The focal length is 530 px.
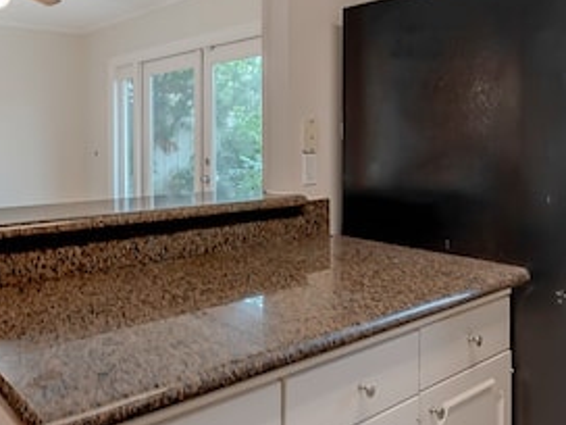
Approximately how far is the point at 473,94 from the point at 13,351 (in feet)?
4.85

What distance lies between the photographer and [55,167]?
5.37 meters

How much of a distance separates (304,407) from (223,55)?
11.4 ft

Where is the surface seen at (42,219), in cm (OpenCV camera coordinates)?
(-59, 2, 121)

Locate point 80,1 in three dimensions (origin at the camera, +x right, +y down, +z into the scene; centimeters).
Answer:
(-173, -182, 416)

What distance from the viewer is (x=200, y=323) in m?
1.08

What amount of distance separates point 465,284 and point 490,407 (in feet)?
1.27

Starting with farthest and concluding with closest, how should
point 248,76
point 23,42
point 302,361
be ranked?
point 23,42 → point 248,76 → point 302,361

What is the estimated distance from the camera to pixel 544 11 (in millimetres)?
1615

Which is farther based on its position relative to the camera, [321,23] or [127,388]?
[321,23]

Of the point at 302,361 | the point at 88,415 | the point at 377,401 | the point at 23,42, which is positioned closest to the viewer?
the point at 88,415

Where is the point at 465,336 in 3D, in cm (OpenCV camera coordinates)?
(43, 30, 161)

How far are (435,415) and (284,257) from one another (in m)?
0.53

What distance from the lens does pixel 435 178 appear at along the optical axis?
6.19 feet

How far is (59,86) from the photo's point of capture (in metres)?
5.25

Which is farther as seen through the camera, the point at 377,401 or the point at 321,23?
the point at 321,23

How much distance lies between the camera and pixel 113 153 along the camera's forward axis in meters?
5.24

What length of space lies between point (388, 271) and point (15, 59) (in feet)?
15.5

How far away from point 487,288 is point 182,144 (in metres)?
3.51

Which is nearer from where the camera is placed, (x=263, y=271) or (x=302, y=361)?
(x=302, y=361)

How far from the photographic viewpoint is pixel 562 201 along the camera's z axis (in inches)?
65.9

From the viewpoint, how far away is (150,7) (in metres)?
4.54

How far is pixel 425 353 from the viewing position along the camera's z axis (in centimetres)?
145
